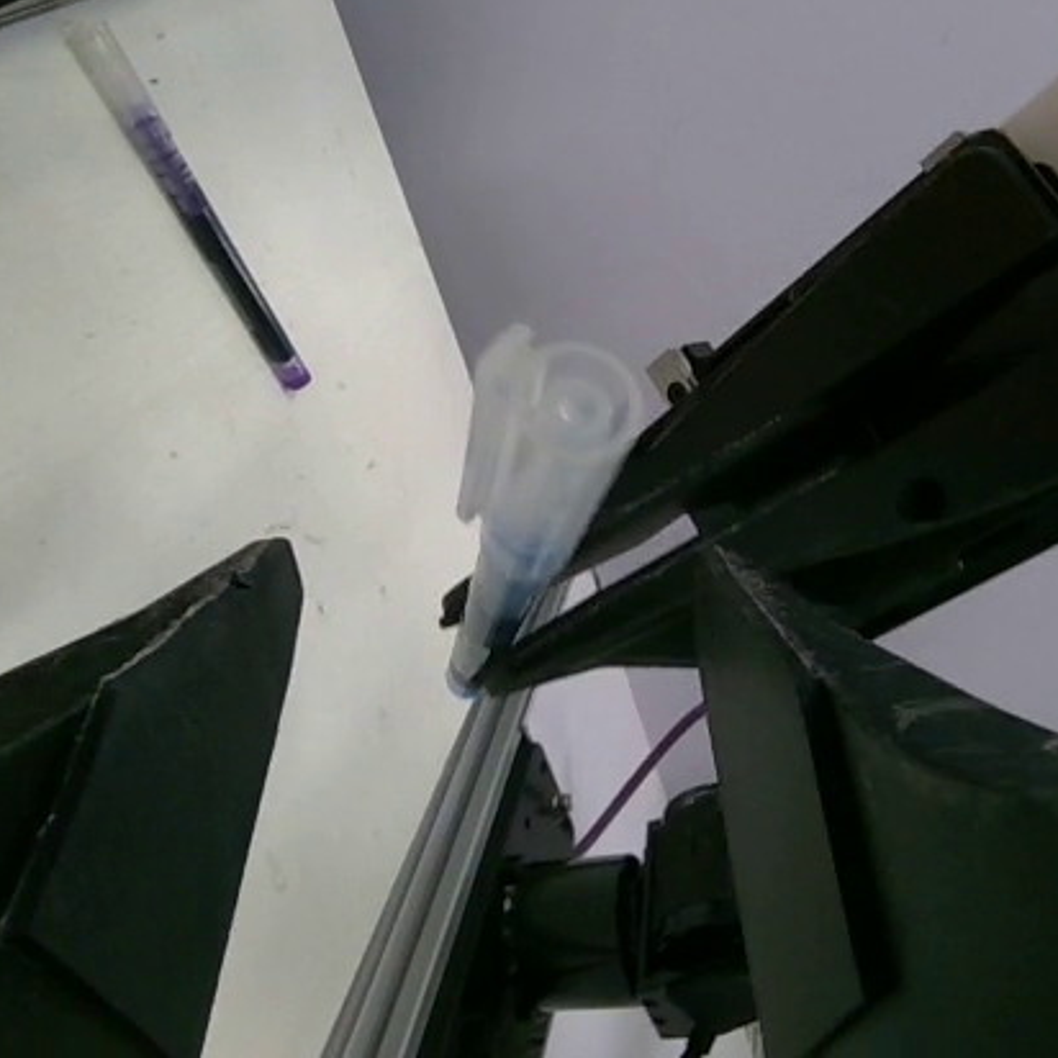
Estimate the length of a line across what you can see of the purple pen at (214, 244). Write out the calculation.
Actual span ≈ 14.2 cm
Edge pixels: (80, 21), (299, 386)
Span in pixels = √((299 - 80)² + (386 - 21)²) = 426 px
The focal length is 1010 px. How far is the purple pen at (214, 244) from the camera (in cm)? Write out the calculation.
Depth = focal length × actual span / span in pixels = 1010 × 14.2 / 426 = 33.7 cm
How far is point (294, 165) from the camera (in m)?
0.431
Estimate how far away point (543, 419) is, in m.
0.087
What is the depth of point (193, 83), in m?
0.371
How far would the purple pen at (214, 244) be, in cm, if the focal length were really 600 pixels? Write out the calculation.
Depth = focal length × actual span / span in pixels = 600 × 14.2 / 426 = 20.0 cm
